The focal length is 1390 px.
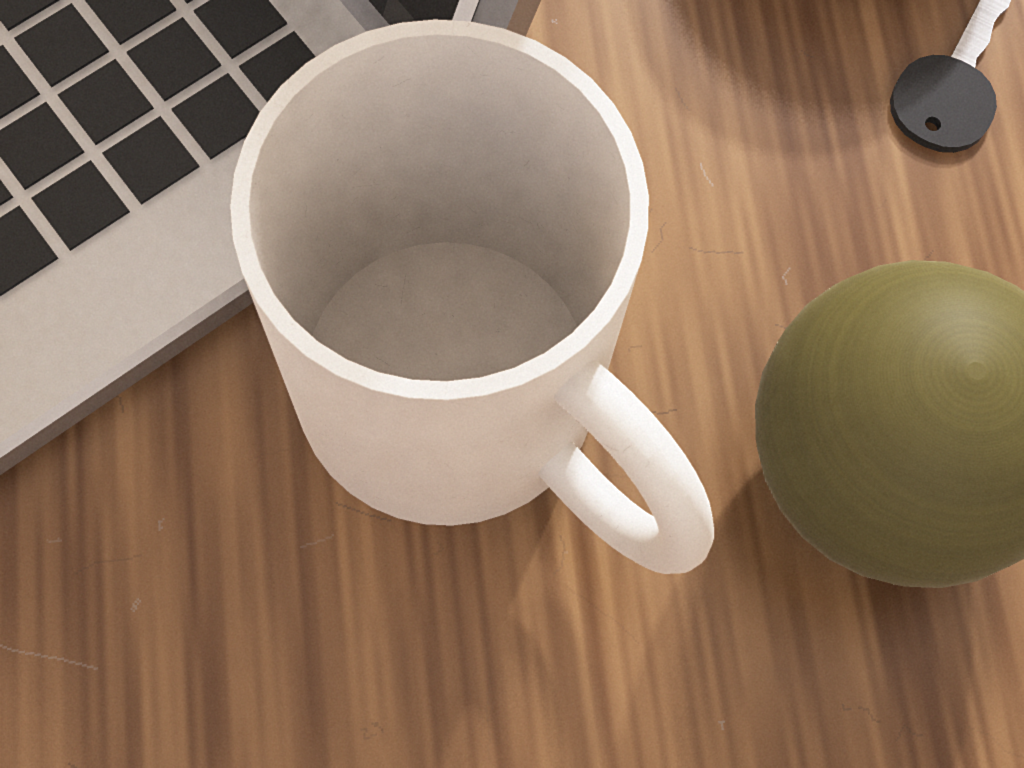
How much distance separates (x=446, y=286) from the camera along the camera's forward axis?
32.3 centimetres

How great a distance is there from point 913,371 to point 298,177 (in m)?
0.119

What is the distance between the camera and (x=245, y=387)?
31.8 centimetres

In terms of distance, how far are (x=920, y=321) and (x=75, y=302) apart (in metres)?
0.181

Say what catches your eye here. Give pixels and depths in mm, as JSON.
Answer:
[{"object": "key", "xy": [950, 90], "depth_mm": 346}]

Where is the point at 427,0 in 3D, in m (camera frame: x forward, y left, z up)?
(0.310, 0.019, 0.085)

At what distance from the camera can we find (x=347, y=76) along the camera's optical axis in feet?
0.810

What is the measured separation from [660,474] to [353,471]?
0.255ft

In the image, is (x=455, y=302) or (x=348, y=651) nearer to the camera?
(x=348, y=651)

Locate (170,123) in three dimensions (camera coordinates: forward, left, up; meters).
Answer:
(0.325, 0.080, 0.061)

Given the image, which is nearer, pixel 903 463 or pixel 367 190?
pixel 903 463

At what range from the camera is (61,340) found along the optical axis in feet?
1.010

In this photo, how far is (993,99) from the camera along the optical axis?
345 mm

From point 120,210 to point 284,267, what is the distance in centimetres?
6.4

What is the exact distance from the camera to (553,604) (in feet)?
1.001

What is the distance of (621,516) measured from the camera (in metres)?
0.280

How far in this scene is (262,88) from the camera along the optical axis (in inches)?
12.91

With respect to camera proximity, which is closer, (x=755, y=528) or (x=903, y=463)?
(x=903, y=463)
